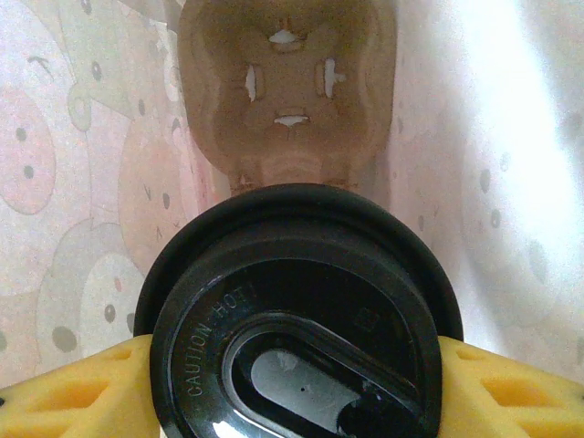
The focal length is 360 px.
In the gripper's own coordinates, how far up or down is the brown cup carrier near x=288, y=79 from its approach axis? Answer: The gripper should go 5.6 cm up.
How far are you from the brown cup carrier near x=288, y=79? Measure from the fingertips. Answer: Something like 17.3 cm.
